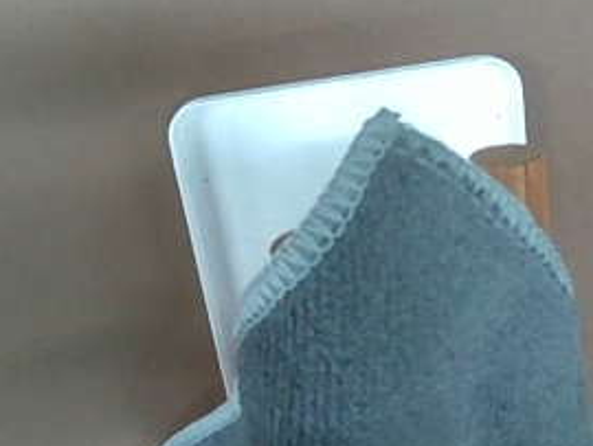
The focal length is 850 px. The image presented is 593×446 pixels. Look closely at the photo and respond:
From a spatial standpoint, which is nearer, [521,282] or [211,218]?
[521,282]

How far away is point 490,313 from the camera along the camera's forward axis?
0.14 meters

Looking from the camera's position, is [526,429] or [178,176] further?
[178,176]

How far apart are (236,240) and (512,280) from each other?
132 millimetres

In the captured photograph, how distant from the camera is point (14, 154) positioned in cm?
25.6

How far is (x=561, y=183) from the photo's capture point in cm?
27.0

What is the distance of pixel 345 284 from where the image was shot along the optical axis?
131 millimetres

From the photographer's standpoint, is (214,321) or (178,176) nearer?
(178,176)

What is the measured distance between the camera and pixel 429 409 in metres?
0.14

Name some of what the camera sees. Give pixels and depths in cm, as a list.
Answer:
- cloth [418, 346]: 13.6 cm

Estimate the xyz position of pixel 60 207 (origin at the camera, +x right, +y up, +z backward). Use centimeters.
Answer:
(-6.9, 0.5, -26.2)

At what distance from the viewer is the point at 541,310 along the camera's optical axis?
14.9cm

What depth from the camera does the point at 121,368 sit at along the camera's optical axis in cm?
28.2

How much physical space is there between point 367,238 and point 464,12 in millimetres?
140

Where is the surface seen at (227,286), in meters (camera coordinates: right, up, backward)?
(-0.021, -0.020, -0.269)

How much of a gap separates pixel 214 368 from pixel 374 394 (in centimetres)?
15.5

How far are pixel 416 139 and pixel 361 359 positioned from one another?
0.117 ft

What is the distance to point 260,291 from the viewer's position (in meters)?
0.14
